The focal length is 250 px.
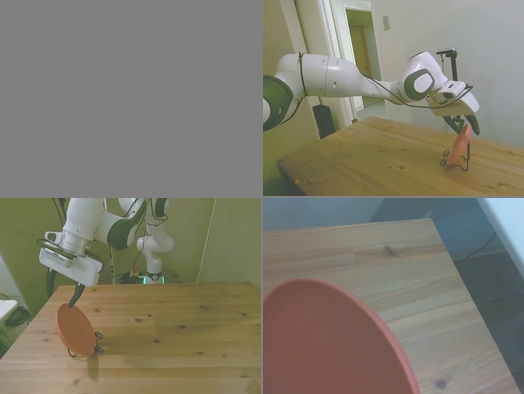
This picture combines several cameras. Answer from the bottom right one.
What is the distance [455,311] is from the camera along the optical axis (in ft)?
1.34

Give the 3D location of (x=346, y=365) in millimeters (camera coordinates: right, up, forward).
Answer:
(-37, -55, 201)

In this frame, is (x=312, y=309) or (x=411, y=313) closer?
(x=312, y=309)

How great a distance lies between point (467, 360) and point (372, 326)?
254mm

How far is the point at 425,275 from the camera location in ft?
1.38

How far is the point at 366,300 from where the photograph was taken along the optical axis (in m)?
0.36

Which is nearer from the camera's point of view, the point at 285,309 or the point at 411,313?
the point at 285,309

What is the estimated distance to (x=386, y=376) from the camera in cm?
17.3

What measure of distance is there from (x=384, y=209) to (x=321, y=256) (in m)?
0.72

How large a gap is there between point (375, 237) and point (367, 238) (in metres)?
0.01

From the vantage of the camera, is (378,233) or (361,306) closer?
(361,306)

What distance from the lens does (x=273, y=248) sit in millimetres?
346

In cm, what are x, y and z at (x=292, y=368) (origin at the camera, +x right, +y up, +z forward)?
(-8.8, -6.3, 22.3)

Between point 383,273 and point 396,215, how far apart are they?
0.76 m

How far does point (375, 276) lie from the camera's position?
0.39 m

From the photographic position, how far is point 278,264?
13.41 inches

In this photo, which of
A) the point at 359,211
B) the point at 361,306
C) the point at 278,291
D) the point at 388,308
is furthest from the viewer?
the point at 359,211

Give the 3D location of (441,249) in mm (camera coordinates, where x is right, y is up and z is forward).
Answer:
(88, 88, 457)

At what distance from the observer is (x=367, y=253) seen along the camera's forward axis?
1.306ft

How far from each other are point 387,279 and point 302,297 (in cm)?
20.4

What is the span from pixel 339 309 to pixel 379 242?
248 mm

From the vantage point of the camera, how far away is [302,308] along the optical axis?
20.7cm

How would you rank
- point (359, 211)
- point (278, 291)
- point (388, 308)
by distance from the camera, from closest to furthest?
point (278, 291) < point (388, 308) < point (359, 211)
